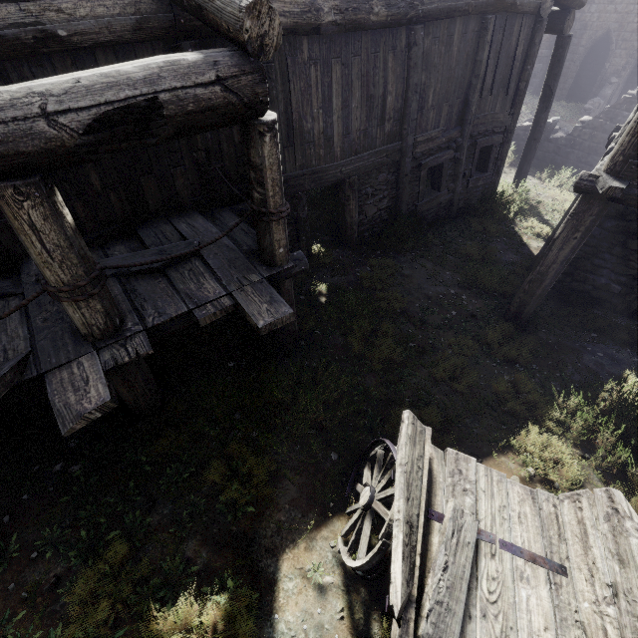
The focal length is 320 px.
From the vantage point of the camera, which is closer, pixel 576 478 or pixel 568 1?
pixel 576 478

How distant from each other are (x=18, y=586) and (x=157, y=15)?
6.29 m

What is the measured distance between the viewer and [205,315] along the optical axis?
3.88 meters

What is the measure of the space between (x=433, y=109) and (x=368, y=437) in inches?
304

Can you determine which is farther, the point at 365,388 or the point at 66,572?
the point at 365,388

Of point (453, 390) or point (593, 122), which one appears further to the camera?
point (593, 122)

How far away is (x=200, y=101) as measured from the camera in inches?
113

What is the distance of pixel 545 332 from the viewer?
22.4 feet

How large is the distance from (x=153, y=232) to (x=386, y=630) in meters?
5.59

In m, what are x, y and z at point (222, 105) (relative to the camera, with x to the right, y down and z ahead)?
(-0.90, -2.00, 2.99)

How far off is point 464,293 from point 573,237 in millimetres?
2432

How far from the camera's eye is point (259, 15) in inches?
110

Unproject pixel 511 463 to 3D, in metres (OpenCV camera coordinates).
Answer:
(2.63, 1.96, 4.35)

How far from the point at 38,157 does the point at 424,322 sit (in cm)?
618

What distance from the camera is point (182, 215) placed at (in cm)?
534

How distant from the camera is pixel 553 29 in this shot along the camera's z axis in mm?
9461

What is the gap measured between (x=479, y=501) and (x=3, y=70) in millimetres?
6854

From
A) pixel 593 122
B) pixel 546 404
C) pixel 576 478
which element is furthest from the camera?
pixel 593 122

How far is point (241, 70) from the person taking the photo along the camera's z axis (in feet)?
9.75

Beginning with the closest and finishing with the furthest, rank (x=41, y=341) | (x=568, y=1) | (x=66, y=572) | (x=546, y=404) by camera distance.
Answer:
1. (x=66, y=572)
2. (x=41, y=341)
3. (x=546, y=404)
4. (x=568, y=1)

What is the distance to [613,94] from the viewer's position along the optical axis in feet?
71.6

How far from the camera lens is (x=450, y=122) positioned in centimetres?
835

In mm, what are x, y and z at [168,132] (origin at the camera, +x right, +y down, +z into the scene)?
(-1359, -1693, 2889)
